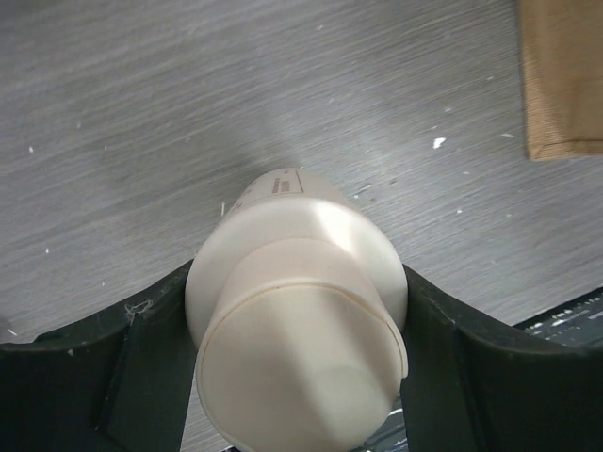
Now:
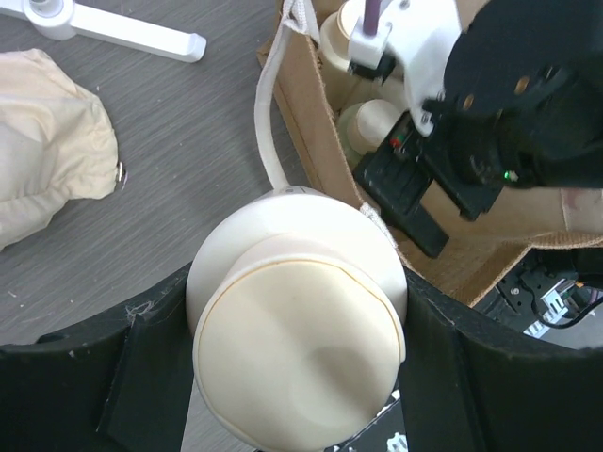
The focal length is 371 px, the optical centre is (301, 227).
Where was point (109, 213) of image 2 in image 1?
[126, 13]
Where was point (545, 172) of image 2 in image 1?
moved
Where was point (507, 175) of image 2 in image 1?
out of view
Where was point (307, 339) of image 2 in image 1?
moved
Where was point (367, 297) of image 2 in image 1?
moved
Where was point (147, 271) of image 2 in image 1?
[169, 137]
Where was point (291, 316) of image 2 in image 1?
moved
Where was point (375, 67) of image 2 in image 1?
out of view
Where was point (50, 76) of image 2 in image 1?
out of view
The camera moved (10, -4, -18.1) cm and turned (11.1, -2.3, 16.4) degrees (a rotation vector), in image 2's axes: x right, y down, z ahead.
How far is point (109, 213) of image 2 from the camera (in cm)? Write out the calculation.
Same point in image 1: (126, 13)
Lens distortion: small
Without the rotation = (126, 13) rotated by (-11.1, 2.3, -16.4) degrees = (117, 151)
Parallax in y = 151 − 213 = -62 px
Pixels from centre = 151 − 227 = -76 px
Depth = (focal length × move down − pixels from centre × move ahead) / parallax = (371 × (-4) − (-76) × (-18.1)) / (-62) = (-1484 − 1375.6) / (-62) = -2859.6 / (-62) = 46.1 cm
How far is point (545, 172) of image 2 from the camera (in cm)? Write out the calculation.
Same point in image 1: it moved, so can't triangulate
Depth by eye ≈ 19.3 cm
